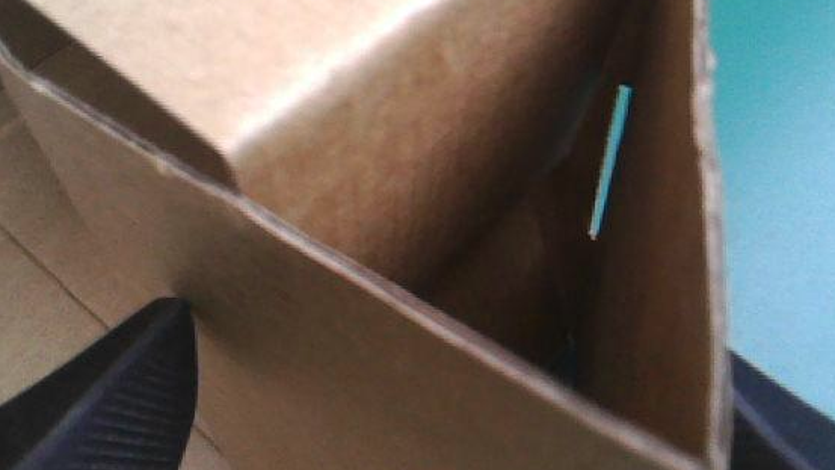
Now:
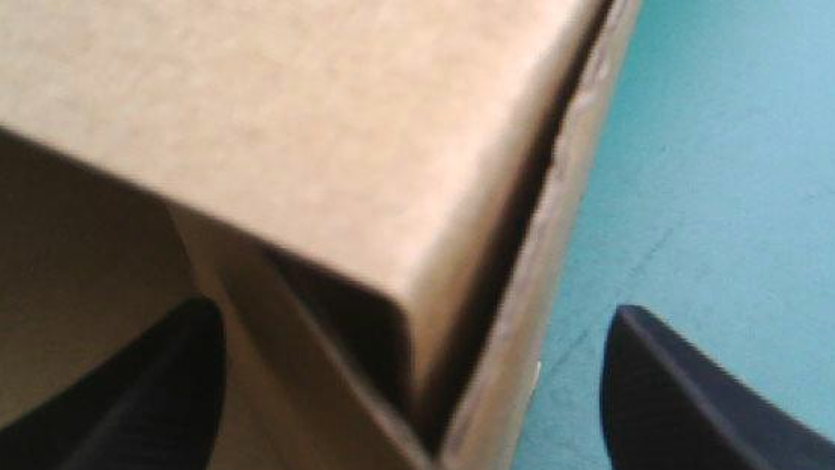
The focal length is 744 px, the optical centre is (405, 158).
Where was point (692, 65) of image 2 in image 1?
[765, 53]
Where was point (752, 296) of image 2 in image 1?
[764, 273]
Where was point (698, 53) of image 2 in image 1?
[774, 43]
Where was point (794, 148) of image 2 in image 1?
out of view
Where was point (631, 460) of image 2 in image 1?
on the gripper
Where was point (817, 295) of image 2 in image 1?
[831, 283]
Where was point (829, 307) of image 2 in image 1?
out of view
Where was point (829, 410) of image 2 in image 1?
[812, 386]
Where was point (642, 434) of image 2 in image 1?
on the gripper
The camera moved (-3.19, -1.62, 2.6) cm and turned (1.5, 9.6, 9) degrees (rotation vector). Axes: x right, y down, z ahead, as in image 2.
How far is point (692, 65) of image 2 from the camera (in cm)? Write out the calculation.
Same point in image 1: (765, 53)
Lens distortion: small
Corrected for the turn = (765, 53) rotated by (-1.5, -9.6, -9) degrees = (603, 36)
Parallax in x = 603 − 692 = -89 px
Pixels from centre = 603 − 405 = 198 px
Depth = (focal length × move right − pixels from centre × move ahead) ÷ parallax = (744 × (-3.19) − 198 × 2.6) ÷ (-89) = (-2373.36 − 514.8) ÷ (-89) = -2888.16 ÷ (-89) = 32.5 cm
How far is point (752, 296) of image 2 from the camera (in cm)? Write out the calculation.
Same point in image 1: (764, 273)
Lens distortion: small
Corrected for the turn = (764, 273) rotated by (-1.5, -9.6, -9) degrees = (636, 240)
Parallax in x = 636 − 752 = -116 px
Pixels from centre = 636 − 405 = 231 px
Depth = (focal length × move right − pixels from centre × move ahead) ÷ parallax = (744 × (-3.19) − 231 × 2.6) ÷ (-116) = (-2373.36 − 600.6) ÷ (-116) = -2973.96 ÷ (-116) = 25.6 cm
